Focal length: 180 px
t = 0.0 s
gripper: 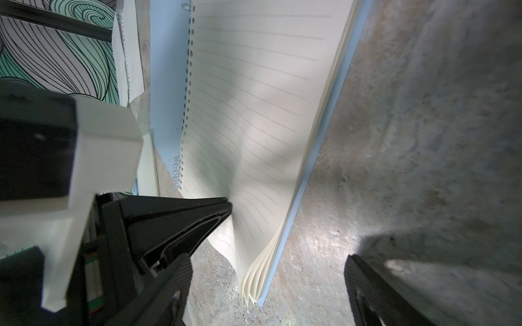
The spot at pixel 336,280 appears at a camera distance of 109mm.
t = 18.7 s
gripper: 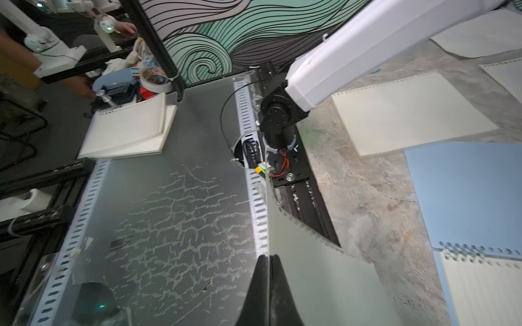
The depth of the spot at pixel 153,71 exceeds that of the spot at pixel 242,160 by 153mm.
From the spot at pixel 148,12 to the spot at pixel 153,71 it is 147mm.
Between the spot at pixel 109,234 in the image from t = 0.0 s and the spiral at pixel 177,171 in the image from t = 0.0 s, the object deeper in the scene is the spiral at pixel 177,171 in the image from t = 0.0 s.
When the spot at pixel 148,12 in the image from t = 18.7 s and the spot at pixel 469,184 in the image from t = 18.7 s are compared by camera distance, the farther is the spot at pixel 148,12 in the image from t = 18.7 s.
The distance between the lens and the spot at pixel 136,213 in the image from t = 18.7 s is 367mm.
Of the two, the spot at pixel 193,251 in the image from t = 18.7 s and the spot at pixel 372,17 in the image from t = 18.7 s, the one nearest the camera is the spot at pixel 372,17 in the image from t = 18.7 s.
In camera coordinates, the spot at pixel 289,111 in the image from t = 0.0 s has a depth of 117mm.
